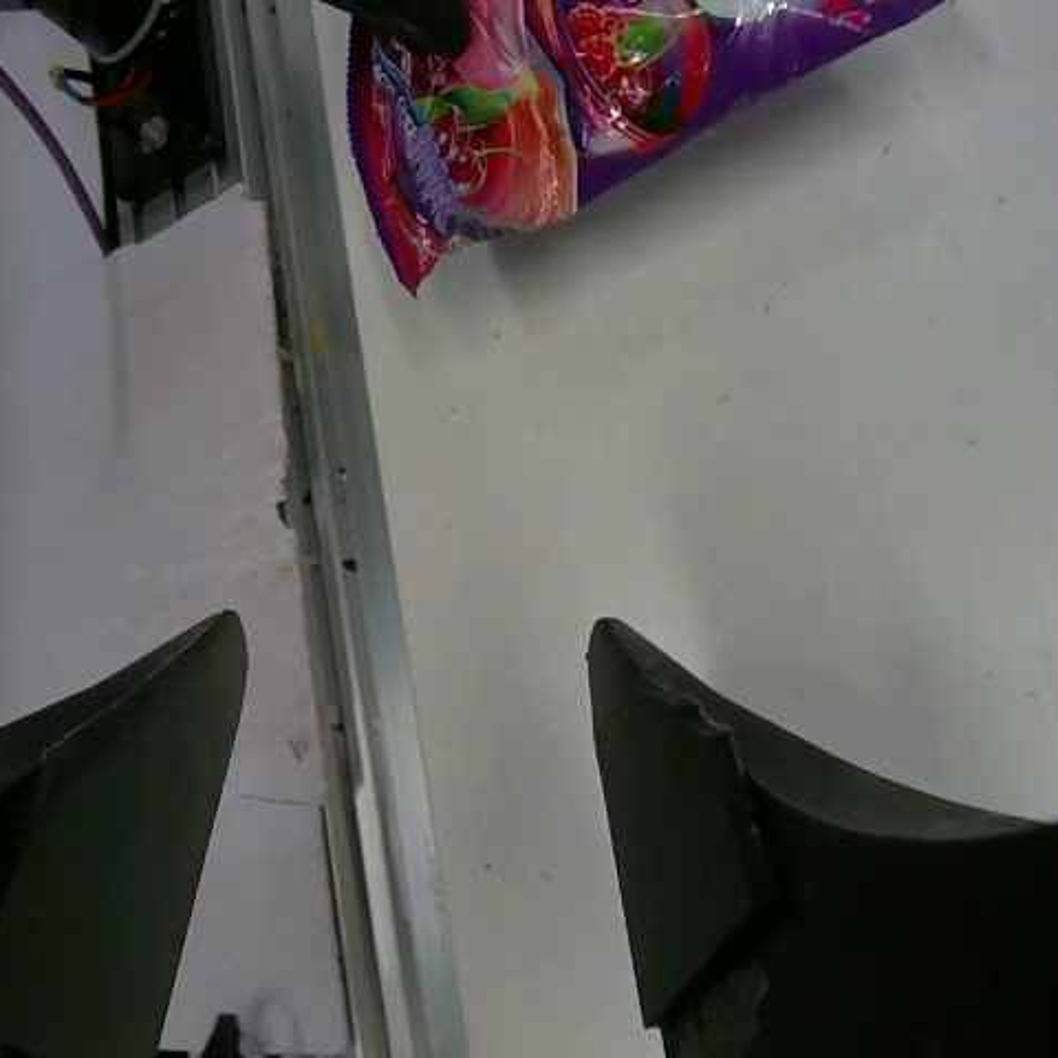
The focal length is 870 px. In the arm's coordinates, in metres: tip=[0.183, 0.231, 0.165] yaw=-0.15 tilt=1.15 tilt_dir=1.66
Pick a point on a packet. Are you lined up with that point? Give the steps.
Packet: at (571, 93)
Spot straight below the gripper: (651, 677)
Error right in the image: about 0.004 m
Error up in the image: about 0.163 m
Image right, in the arm's axes = (cos(yaw), sin(yaw)) = (cos(-0.15), sin(-0.15)) = (0.989, -0.149)
Image up, in the arm's axes = (-sin(yaw), cos(yaw)) = (0.149, 0.989)
Move = error right * image right + error up * image up = 0.004 * (0.989, -0.149) + 0.163 * (0.149, 0.989) = (0.028, 0.161) m
Goal = tip + move = (0.183, 0.231) + (0.028, 0.161) = (0.211, 0.392) m
Length of the move = sqrt(0.028^2 + 0.161^2) = 0.163 m
Lined up (within 0.02 m)? 0.163 >= 0.02, so no
